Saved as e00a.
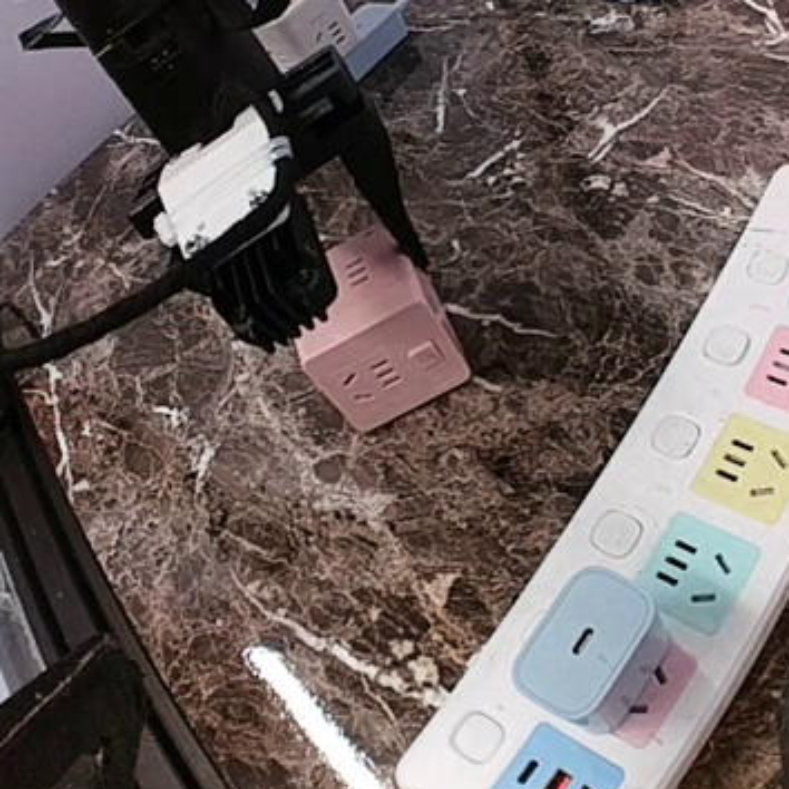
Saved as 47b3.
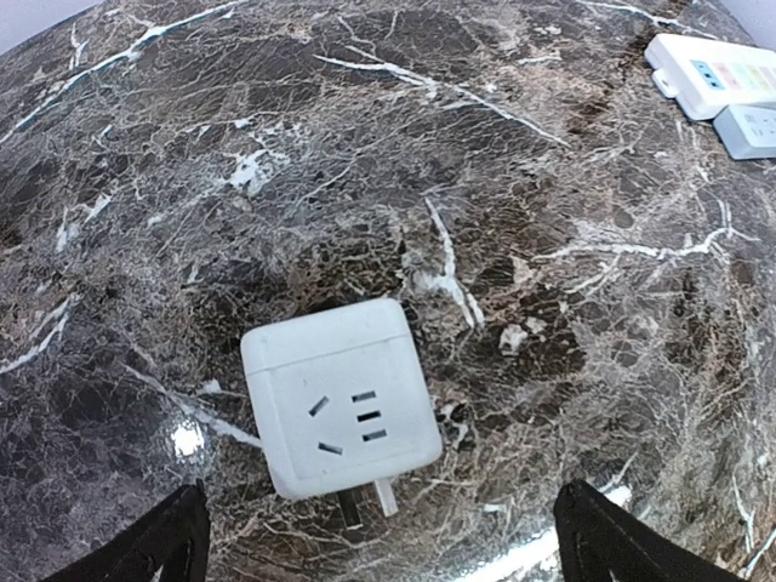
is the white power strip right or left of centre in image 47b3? right
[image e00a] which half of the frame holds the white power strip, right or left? right
